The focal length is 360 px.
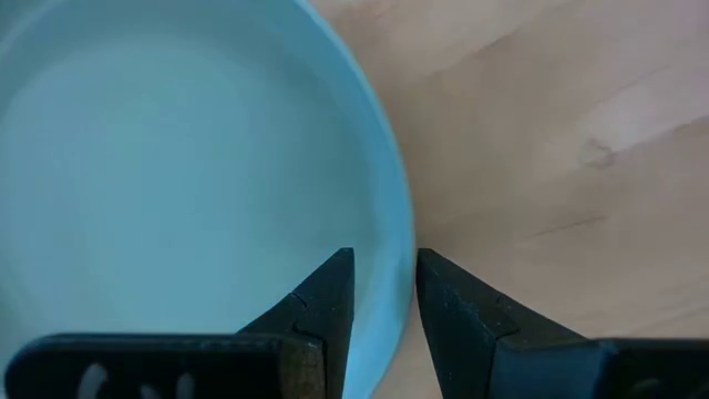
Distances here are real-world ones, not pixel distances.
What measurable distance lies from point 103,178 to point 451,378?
134 millimetres

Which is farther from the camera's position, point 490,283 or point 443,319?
point 490,283

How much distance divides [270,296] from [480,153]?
88mm

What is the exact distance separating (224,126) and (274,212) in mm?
33

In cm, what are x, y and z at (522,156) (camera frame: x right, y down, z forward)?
(5.0, -1.4, 10.7)

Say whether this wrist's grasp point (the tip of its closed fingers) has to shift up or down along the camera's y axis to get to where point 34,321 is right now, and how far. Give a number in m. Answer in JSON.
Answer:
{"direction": "down", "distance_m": 0.032}

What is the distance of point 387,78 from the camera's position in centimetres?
10.8

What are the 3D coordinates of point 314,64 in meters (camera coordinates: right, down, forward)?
(-0.013, -0.042, 0.109)

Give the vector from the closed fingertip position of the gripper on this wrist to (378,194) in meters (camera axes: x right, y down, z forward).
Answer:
(-0.003, -0.022, 0.006)

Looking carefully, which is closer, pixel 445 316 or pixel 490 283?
pixel 445 316

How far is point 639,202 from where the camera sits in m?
0.105

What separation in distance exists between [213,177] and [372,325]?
0.248 feet

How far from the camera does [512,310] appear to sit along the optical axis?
6.8 cm

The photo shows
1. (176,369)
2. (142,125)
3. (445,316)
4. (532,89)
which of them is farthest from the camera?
(142,125)

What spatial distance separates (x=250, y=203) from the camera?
0.124 m

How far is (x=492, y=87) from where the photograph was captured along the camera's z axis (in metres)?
0.104

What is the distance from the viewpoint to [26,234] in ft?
0.465

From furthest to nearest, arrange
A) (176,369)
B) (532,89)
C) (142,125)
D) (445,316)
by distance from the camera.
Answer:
(142,125), (532,89), (445,316), (176,369)

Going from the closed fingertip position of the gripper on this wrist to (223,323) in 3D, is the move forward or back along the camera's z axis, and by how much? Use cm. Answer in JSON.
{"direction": "forward", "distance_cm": 2.8}

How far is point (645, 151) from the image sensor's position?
0.332ft

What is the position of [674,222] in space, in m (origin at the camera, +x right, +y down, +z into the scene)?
(0.093, 0.006, 0.104)

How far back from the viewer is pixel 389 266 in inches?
4.70

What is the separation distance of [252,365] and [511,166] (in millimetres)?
96

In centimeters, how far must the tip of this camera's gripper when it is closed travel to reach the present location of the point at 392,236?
1.1

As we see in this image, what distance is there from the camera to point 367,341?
0.127 meters

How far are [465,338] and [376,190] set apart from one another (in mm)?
56
